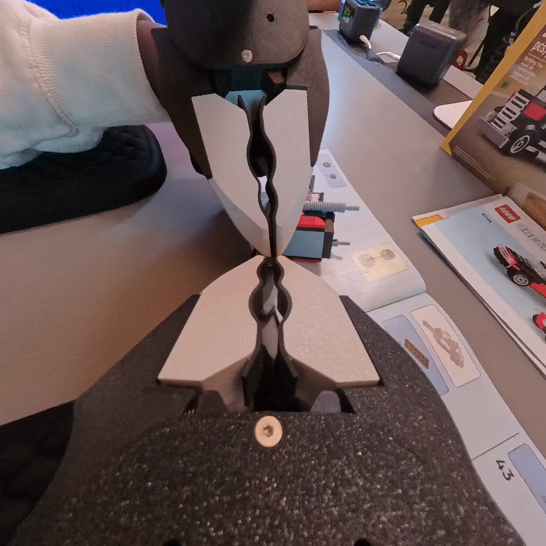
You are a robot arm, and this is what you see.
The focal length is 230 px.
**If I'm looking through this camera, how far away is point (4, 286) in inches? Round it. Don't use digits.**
Seven inches

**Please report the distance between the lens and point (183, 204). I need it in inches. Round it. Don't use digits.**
Nine inches

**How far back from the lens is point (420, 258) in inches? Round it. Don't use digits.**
Eight inches

